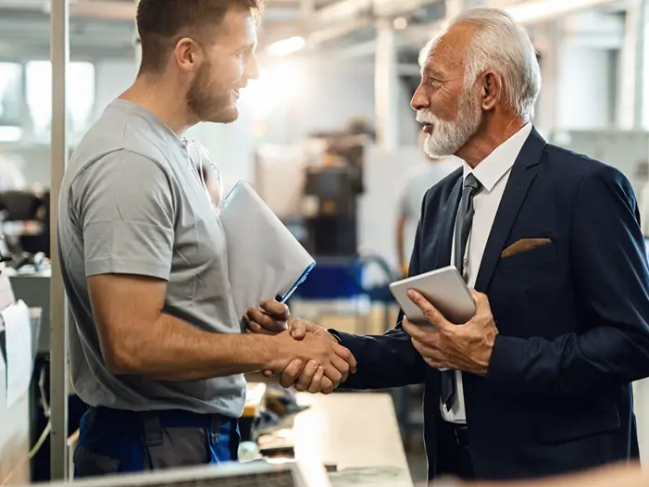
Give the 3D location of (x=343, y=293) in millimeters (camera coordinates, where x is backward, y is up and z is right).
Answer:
(-6883, -356, 133)

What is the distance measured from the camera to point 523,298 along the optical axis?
6.27 ft

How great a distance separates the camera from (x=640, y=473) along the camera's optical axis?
2.00 feet

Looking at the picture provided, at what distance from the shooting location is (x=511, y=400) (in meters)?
1.90

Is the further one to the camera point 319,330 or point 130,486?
point 319,330

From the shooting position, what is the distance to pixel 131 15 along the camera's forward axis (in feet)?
24.4

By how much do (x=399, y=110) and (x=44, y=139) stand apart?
5.48 metres

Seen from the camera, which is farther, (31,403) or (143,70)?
(31,403)

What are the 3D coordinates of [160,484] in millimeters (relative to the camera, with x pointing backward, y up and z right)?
(-937, -228, -154)

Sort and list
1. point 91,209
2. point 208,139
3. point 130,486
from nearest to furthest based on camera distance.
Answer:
point 130,486
point 91,209
point 208,139

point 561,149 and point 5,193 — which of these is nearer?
point 561,149

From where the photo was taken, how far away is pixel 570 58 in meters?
12.4

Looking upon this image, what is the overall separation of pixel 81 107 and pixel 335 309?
820 cm

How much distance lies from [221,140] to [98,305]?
17.4 ft

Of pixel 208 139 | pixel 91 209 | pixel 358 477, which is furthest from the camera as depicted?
pixel 208 139

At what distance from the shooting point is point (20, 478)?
2.69 m

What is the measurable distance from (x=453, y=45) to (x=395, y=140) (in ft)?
30.5

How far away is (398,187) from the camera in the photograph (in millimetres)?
8429

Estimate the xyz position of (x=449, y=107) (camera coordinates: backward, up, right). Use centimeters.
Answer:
(-209, 29, 27)

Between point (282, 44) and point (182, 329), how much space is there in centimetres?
879

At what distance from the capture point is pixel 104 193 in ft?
5.69

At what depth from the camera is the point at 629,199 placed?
6.27 ft

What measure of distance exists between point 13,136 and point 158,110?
490 inches
